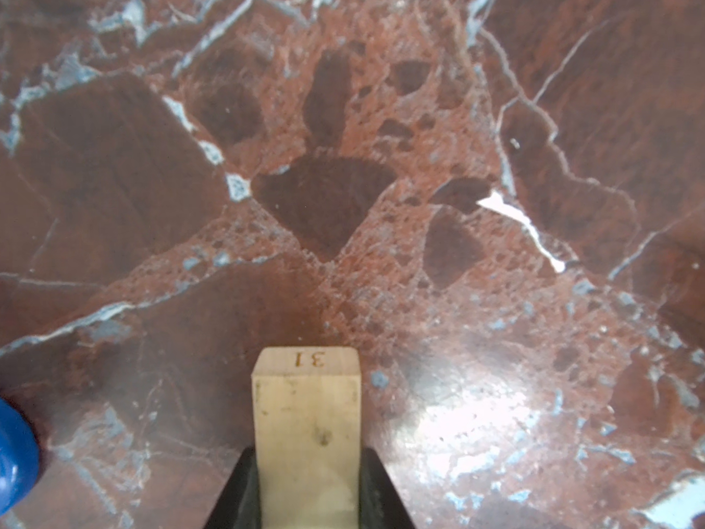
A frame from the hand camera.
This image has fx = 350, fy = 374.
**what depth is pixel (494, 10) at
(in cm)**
Pixel (494, 10) sits about 8.0 centimeters away.

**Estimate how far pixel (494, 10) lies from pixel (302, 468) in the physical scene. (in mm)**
Around 106 millimeters, point to point.

